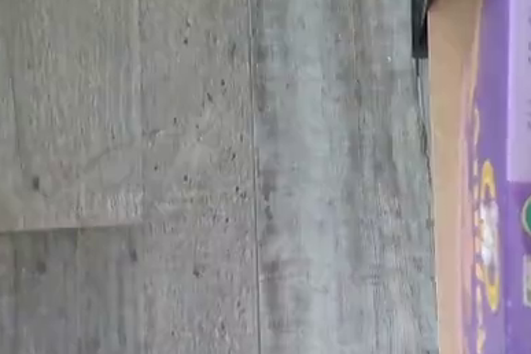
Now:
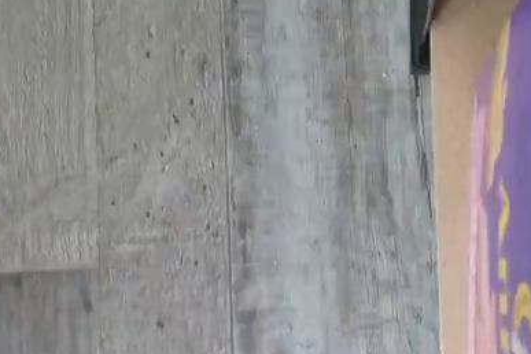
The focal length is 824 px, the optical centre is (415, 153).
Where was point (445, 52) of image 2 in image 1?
[440, 35]
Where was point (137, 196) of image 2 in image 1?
[176, 163]
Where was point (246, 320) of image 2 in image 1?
[269, 269]
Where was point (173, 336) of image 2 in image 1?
[207, 283]
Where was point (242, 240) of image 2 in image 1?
[266, 201]
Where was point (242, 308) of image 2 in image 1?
[266, 258]
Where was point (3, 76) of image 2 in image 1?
[61, 59]
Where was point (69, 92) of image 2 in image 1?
[118, 73]
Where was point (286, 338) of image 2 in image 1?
[304, 284]
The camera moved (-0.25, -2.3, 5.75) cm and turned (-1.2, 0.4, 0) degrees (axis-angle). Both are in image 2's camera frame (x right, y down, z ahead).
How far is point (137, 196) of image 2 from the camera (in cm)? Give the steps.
In image 1: (176, 163)
Lens distortion: small
Without the rotation = (176, 163) rotated by (1.2, -0.4, 0) degrees = (170, 146)
Shift in y = 146 - 196 = -50 px
Pixels from centre = 146 - 153 = -7 px
Depth = (focal length * move down - pixels from centre * move ahead) / shift = (824 * (-2.3) - (-7) * 5.75) / (-50) = (-1895.2 - (-40.25)) / (-50) = -1854.95 / (-50) = 37.1 cm
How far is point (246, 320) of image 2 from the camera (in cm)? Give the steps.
In image 1: (269, 269)
Lens distortion: small
Without the rotation = (269, 269) rotated by (1.2, -0.4, 0) degrees = (263, 252)
Shift in y = 252 - 320 = -68 px
Pixels from centre = 252 - 153 = 99 px
Depth = (focal length * move down - pixels from centre * move ahead) / shift = (824 * (-2.3) - 99 * 5.75) / (-68) = (-1895.2 - 569.25) / (-68) = -2464.45 / (-68) = 36.2 cm
